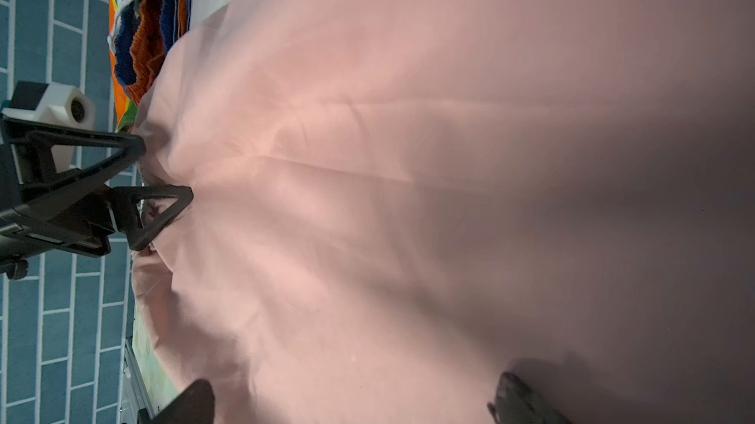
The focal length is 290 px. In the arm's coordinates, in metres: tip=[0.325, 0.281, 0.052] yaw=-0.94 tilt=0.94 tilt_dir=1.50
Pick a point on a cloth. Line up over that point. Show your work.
Cloth: at (459, 143)
Going straight down, the gripper lands at: (404, 362)
Gap right in the image ~ 0.027 m
Gap up in the image ~ 0.077 m
Image right, in the arm's axes = (cos(yaw), sin(yaw)) = (cos(-0.94), sin(-0.94)) = (0.590, -0.808)
Image up, in the arm's axes = (-sin(yaw), cos(yaw)) = (0.808, 0.590)
Move = gap right * image right + gap up * image up = 0.027 * (0.590, -0.808) + 0.077 * (0.808, 0.590) = (0.078, 0.024) m
Goal = tip + move = (0.325, 0.281) + (0.078, 0.024) = (0.403, 0.305) m
Distance to move = sqrt(0.078**2 + 0.024**2) = 0.082 m
Lined up already (within 0.02 m)? 0.082 >= 0.02, so no
